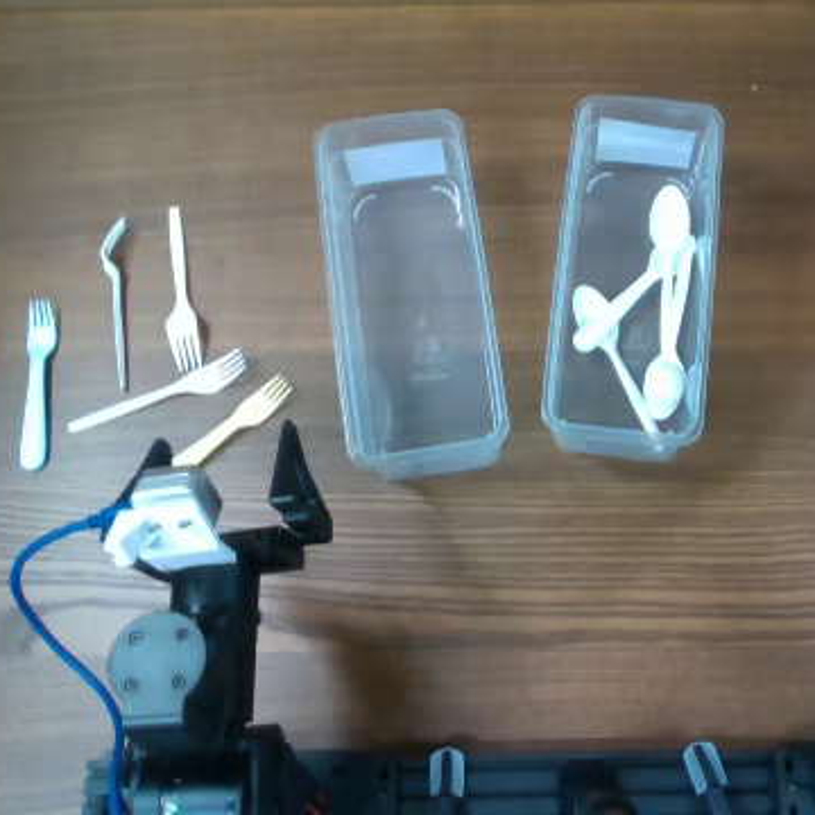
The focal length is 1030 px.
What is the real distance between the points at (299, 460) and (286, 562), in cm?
7.4
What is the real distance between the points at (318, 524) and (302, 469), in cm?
4.8
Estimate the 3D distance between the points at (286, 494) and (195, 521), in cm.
6.5
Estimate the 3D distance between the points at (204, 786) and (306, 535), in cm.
17.9
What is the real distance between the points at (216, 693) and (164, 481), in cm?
19.7
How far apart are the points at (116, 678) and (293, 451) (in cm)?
20.9
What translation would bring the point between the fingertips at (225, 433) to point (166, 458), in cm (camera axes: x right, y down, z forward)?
-4.5, 1.9, 0.7
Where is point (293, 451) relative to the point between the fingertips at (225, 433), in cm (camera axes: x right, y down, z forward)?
5.2, 1.3, -1.0
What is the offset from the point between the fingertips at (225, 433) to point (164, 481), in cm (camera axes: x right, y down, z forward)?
-4.5, 3.5, 0.2
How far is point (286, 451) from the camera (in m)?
0.72
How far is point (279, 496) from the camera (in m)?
0.69
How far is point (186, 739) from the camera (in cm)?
60.7
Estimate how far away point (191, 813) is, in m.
0.62
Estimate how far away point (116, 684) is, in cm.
58.5
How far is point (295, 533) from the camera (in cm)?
72.8
